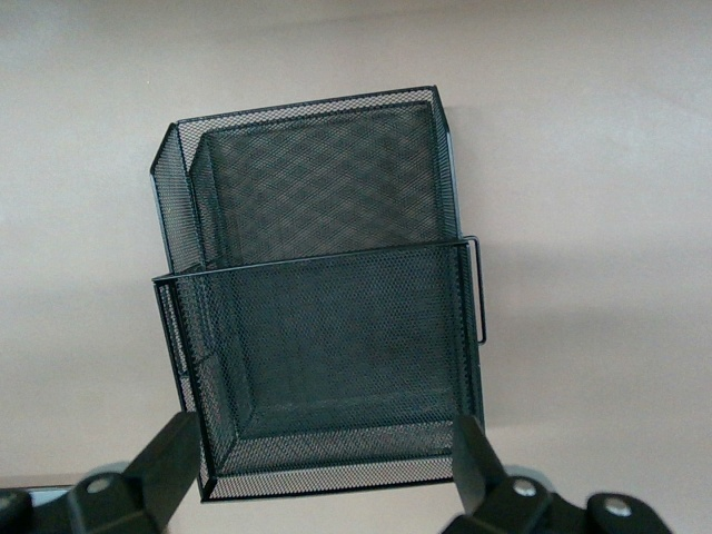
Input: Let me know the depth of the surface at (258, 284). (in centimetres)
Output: 48.5 cm.
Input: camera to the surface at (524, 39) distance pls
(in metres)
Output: 0.435 m.
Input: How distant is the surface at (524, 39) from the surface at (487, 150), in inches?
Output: 4.5 in.
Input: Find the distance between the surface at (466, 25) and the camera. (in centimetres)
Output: 43.6 cm.
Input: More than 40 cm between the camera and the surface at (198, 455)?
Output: Nope.
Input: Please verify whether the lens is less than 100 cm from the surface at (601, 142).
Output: Yep.
